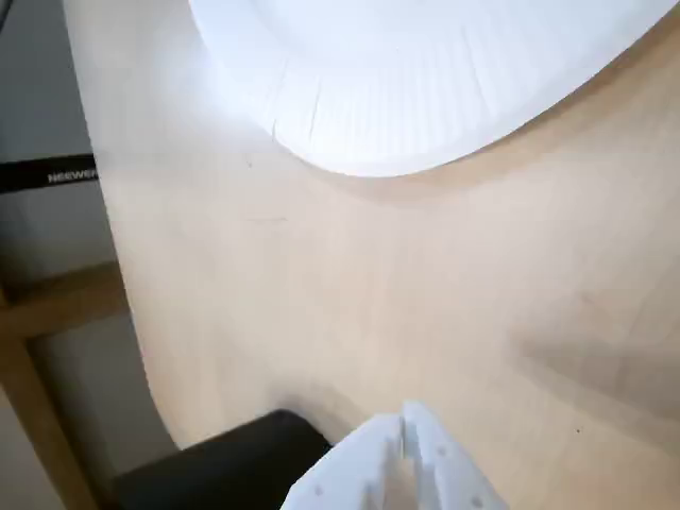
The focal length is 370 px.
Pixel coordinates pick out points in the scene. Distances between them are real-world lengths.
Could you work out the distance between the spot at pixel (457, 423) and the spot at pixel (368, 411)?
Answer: approx. 4.4 cm
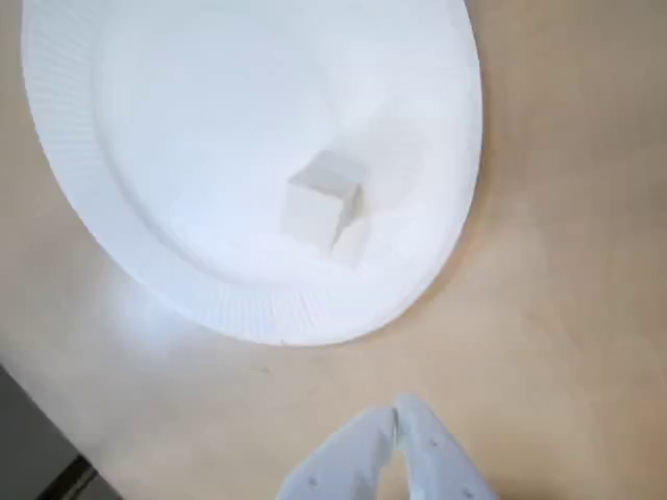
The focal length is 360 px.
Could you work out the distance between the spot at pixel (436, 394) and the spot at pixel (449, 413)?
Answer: approx. 1.3 cm
